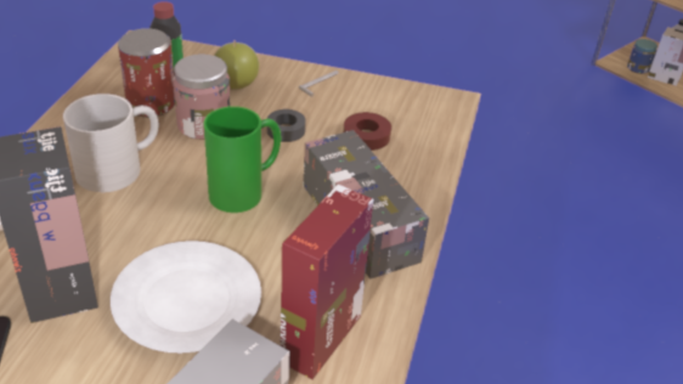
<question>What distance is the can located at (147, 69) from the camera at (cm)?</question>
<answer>107.5</answer>
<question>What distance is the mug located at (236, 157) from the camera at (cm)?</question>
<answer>92.5</answer>
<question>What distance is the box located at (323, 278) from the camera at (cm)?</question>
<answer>71.3</answer>
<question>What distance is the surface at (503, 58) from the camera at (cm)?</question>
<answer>284.9</answer>
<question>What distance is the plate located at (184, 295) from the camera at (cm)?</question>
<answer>86.5</answer>
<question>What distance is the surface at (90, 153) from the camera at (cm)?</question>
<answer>95.6</answer>
